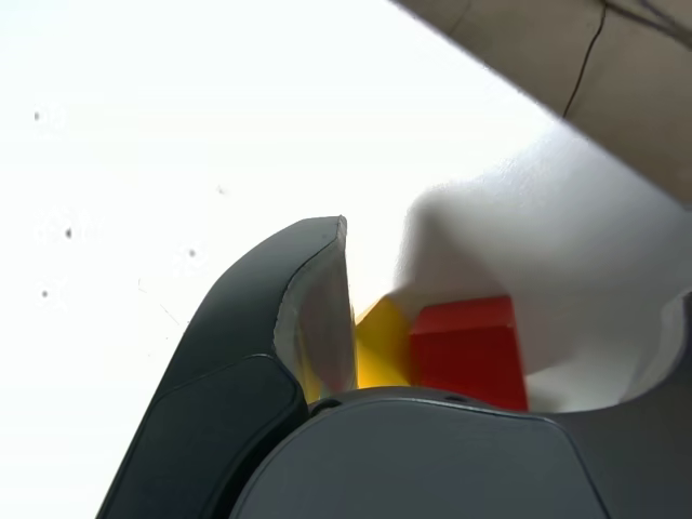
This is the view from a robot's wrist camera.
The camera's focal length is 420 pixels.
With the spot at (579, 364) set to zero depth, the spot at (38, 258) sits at 113mm.
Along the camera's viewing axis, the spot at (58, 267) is 290mm out.
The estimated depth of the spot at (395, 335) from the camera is 197mm.
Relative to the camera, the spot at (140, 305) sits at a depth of 270mm.
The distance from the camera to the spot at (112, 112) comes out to 245mm.
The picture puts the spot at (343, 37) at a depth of 189mm.
